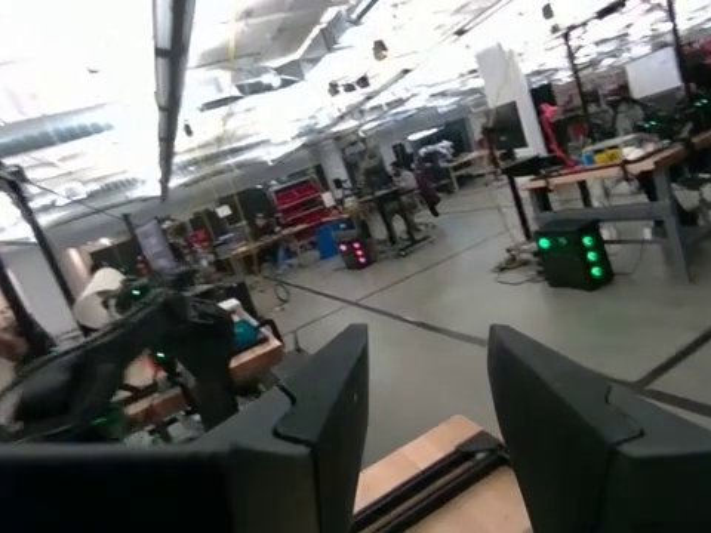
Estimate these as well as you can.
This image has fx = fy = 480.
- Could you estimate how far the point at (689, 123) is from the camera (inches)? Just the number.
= 117.7
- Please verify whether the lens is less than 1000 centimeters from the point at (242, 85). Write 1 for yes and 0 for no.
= 1
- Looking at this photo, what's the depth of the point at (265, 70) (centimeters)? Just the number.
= 519.5
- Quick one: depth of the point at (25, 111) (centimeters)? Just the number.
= 409.2
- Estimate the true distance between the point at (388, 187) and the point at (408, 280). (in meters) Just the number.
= 1.319
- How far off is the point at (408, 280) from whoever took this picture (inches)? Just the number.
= 204.5
